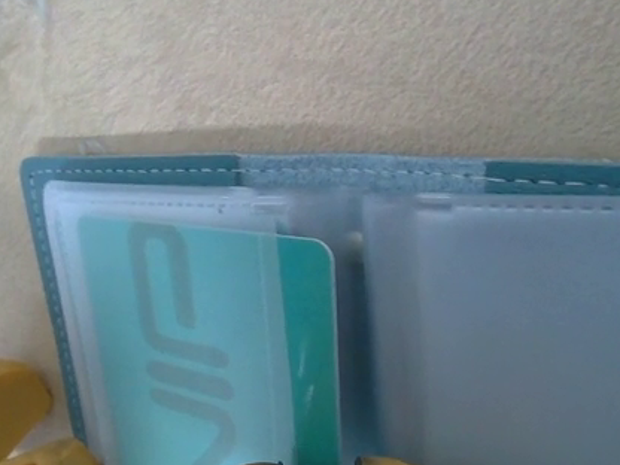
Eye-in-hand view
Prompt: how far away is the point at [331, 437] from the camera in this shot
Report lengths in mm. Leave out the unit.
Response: 87

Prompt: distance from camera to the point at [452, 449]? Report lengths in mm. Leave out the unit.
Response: 83

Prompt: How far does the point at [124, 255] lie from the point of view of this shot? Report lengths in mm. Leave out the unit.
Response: 103

